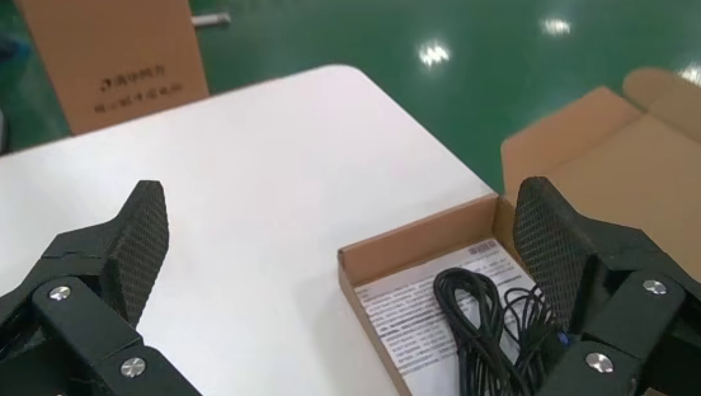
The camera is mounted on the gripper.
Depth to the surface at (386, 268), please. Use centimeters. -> 54.3 centimeters
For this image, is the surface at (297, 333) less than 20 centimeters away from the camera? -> no
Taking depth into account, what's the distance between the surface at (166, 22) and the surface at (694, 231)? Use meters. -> 1.324 meters
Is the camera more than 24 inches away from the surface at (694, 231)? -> no
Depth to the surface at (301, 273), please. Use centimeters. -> 56.1 centimeters
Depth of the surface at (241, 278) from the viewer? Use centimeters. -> 56.2 centimeters
